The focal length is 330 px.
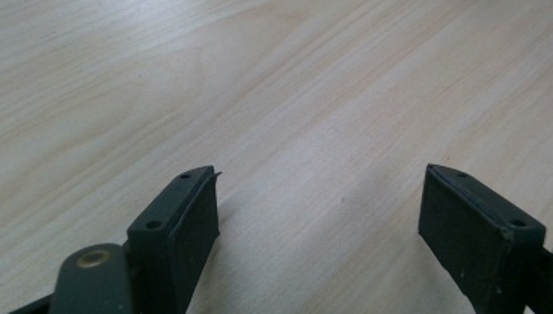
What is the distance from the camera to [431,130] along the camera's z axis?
138 mm

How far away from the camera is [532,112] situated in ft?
0.472

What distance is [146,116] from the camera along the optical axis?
0.441 feet

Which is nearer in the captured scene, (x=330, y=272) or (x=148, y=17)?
(x=330, y=272)

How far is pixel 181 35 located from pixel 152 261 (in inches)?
4.85

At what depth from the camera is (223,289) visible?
4.12 inches

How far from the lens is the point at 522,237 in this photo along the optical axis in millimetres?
62

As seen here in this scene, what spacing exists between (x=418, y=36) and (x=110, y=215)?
0.160 m

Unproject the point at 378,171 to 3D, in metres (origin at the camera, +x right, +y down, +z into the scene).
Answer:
(0.040, 0.006, 0.127)

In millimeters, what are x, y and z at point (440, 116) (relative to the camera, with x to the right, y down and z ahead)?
(72, -18, 141)

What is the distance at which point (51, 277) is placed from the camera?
0.343 feet

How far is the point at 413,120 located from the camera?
0.459ft

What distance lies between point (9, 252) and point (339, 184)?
114 millimetres

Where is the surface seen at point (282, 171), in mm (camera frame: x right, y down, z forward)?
(2, 6, 126)

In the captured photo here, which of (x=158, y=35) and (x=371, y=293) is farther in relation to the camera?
(x=158, y=35)

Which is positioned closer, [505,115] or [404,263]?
[404,263]

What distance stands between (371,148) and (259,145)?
4.5 centimetres

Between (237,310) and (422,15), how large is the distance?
0.167 m

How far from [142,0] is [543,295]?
0.623 ft

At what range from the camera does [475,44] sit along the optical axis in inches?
6.41

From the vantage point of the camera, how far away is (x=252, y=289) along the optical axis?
0.105 metres
